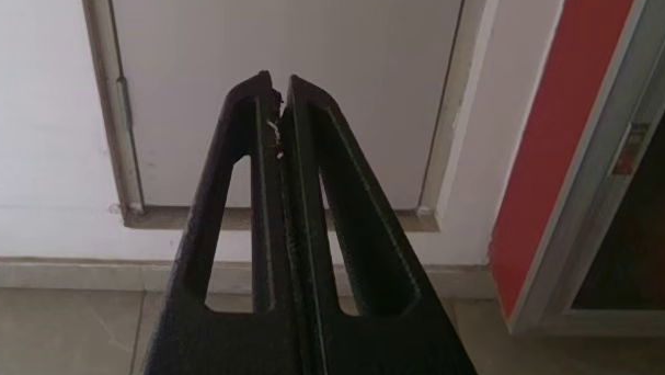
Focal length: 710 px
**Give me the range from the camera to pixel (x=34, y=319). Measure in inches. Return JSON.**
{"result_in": 52.2}

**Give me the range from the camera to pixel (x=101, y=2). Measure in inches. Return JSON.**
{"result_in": 38.8}

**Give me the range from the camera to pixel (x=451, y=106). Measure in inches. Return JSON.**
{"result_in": 46.2}

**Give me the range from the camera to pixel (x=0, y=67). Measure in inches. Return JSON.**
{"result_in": 40.2}

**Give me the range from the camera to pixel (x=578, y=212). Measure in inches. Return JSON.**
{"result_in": 40.7}

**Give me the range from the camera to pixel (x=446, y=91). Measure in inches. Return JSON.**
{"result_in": 45.5}

